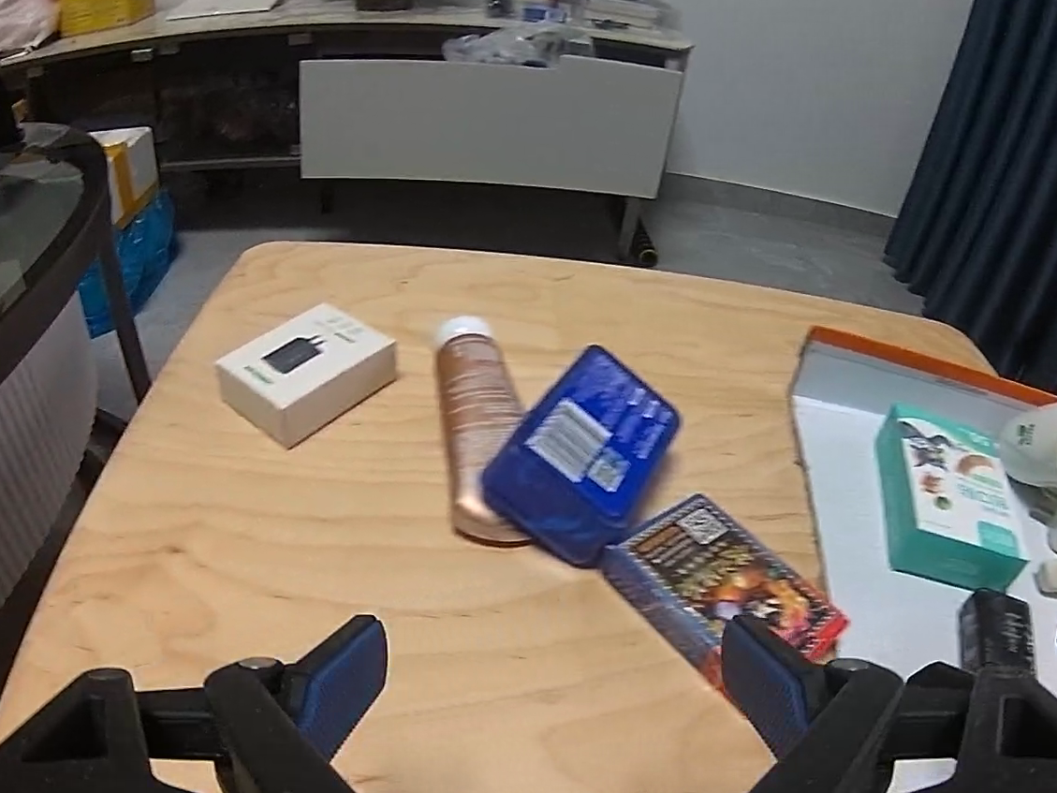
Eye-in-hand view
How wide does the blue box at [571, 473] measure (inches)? Around 2.3 inches.
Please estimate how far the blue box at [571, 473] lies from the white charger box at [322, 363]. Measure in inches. Around 5.6 inches.
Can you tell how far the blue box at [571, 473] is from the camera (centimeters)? Around 27.5 centimeters.
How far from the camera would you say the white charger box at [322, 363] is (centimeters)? Around 32.9 centimeters.
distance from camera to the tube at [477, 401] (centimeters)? Around 32.3 centimeters.
